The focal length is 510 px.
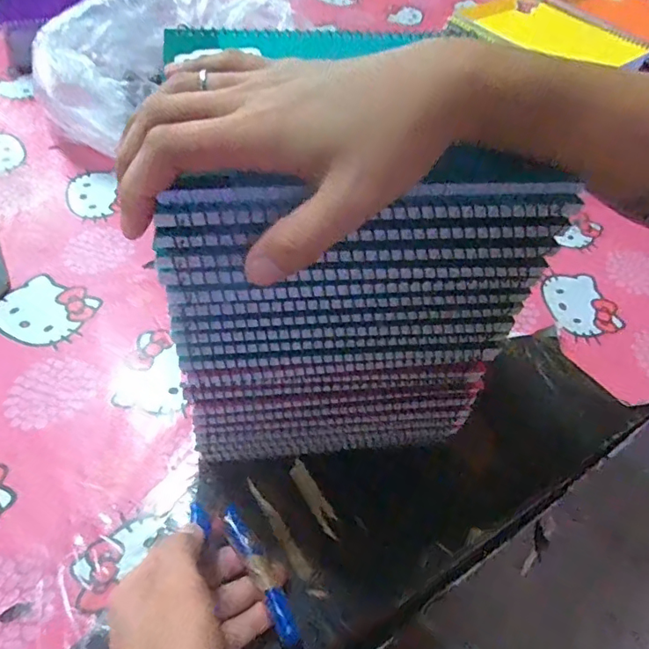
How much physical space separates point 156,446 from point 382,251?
249 mm

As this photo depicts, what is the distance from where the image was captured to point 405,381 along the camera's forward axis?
343 mm

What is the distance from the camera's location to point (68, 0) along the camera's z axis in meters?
0.793

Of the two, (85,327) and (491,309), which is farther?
(85,327)

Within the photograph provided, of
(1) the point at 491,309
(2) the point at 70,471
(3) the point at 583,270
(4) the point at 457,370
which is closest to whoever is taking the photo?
(1) the point at 491,309

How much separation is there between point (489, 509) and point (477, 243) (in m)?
0.303

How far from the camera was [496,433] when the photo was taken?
0.480m

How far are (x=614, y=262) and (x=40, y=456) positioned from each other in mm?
583

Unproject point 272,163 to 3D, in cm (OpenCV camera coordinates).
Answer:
(-2.1, -6.5, 20.7)

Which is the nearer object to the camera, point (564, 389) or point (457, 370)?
point (457, 370)

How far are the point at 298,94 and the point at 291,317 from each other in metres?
0.113

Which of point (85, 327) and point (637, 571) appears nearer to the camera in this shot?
point (85, 327)

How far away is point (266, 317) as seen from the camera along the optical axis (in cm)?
27.4

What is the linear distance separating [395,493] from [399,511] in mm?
16

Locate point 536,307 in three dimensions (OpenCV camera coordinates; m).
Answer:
(0.212, -0.017, 0.514)

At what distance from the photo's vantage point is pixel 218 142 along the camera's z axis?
20.1 cm

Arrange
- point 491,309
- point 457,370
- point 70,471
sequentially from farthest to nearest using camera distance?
point 70,471 → point 457,370 → point 491,309

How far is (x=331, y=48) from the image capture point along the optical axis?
0.317 m

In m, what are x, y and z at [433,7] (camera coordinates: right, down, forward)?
(0.207, -0.603, 0.978)

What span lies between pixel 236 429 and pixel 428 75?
9.76 inches

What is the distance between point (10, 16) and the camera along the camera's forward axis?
2.448ft

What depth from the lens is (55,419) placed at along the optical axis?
1.323 ft

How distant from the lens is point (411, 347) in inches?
12.26
